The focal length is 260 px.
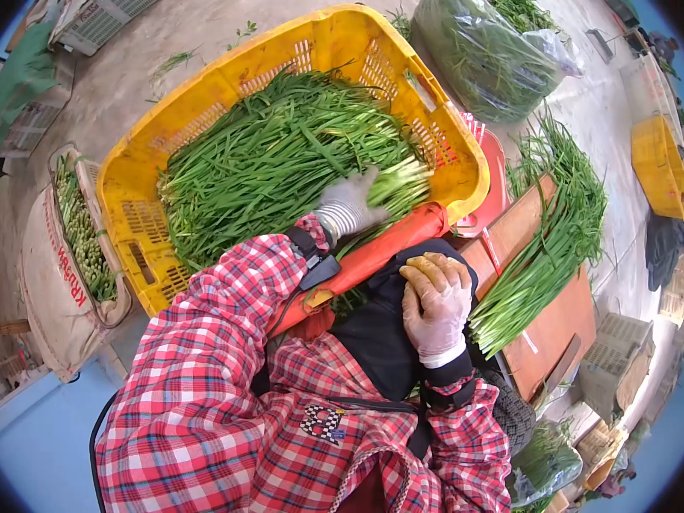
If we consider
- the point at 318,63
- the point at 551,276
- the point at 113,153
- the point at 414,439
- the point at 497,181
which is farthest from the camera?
the point at 497,181

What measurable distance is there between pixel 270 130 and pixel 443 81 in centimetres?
63.2

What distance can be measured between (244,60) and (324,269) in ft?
1.386

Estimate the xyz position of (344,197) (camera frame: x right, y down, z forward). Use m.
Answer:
(0.005, -0.094, 0.416)

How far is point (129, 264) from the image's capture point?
0.393 meters

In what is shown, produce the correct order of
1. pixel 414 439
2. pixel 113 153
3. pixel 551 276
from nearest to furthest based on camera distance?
pixel 414 439 < pixel 113 153 < pixel 551 276

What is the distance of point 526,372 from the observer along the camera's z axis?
20.54 inches

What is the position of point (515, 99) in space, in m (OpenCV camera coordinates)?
(0.561, -0.500, 0.593)

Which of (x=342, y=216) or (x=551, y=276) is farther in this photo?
(x=551, y=276)

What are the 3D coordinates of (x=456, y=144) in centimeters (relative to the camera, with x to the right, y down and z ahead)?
(21.1, -20.4, 41.7)

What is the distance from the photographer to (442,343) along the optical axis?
28.7 centimetres

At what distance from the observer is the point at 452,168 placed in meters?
0.481

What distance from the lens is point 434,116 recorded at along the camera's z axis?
42.4 centimetres

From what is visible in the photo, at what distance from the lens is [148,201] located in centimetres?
50.8

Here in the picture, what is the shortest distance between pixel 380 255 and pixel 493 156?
0.496m

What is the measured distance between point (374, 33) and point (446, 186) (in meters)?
0.364

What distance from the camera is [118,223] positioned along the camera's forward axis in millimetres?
388

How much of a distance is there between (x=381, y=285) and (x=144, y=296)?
1.420ft

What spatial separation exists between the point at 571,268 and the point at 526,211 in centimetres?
20.9

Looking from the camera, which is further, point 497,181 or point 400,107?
point 497,181

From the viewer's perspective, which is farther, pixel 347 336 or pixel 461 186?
pixel 461 186

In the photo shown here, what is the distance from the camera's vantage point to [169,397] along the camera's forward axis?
5.53 inches

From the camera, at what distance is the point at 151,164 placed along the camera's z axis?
0.469 meters
